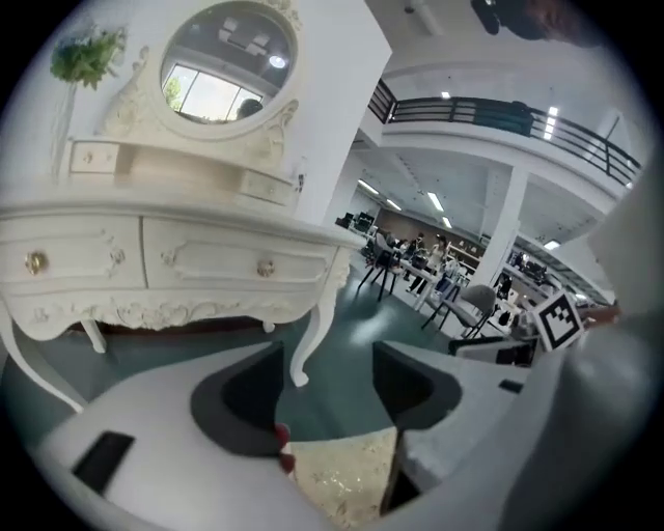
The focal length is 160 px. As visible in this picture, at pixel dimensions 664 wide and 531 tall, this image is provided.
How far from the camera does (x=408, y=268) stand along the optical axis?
2597mm

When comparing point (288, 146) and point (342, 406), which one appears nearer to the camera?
point (288, 146)

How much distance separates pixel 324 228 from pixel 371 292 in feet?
6.419

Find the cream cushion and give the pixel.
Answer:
(342, 478)

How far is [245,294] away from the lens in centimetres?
28.3

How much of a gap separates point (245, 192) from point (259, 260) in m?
0.310

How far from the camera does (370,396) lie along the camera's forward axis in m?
0.706

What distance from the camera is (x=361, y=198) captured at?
5061mm

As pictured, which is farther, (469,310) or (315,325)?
(469,310)

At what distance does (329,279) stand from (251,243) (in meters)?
0.255

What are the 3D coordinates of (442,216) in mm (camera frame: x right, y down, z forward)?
(3798, -1681, 4557)

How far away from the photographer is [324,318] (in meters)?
0.504

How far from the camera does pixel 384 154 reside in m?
2.731

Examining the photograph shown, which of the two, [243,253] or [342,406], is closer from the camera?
[243,253]

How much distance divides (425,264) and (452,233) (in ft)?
11.890

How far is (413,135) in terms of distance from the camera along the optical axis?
2.023m

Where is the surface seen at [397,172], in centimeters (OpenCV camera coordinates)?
(177.8, -247.5, 363.0)

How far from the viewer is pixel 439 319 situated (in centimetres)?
206.4
